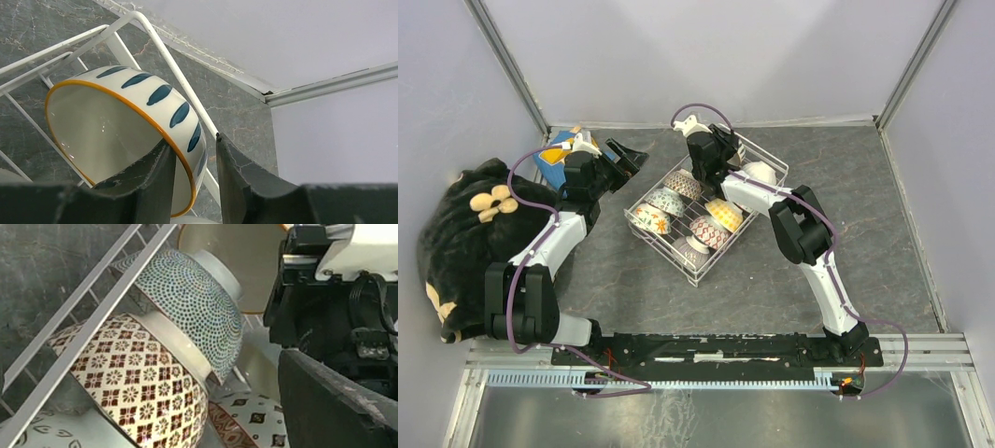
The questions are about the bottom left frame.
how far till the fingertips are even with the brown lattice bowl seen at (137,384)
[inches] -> 1.7 in.
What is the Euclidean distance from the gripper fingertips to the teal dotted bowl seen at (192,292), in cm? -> 15.2 cm.
